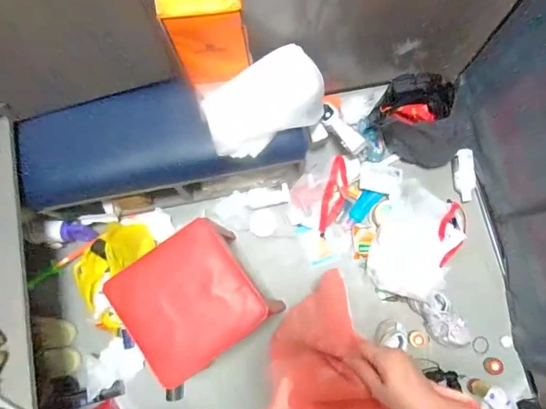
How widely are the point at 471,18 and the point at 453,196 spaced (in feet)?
1.828

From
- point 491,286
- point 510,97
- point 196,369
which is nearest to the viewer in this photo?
point 196,369

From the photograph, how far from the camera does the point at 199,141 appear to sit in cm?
129.2

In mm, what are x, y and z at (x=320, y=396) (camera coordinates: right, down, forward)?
(75, 305, 599)

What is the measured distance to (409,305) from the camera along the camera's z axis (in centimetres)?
120.8

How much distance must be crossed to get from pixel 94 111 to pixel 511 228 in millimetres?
1359

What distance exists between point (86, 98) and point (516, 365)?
5.070ft

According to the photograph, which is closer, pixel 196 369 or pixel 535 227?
pixel 196 369

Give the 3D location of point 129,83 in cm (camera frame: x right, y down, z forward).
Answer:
(-44.0, -37.0, 121.8)

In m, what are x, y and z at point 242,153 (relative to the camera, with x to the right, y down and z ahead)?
(-0.082, -0.138, 1.054)

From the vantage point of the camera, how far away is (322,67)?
1.323 m

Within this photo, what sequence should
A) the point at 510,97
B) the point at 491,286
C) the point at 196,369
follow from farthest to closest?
1. the point at 491,286
2. the point at 510,97
3. the point at 196,369

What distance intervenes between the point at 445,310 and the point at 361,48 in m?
0.894

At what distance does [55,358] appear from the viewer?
3.887 ft

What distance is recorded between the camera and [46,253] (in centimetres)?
120.5

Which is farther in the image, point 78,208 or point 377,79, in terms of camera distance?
point 377,79

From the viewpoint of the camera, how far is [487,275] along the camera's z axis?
127.2 cm

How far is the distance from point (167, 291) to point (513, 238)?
1087mm

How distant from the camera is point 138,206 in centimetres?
127.0

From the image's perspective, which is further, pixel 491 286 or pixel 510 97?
pixel 491 286

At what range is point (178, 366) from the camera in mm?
815

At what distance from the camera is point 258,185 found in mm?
1310

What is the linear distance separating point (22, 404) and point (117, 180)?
63.8cm
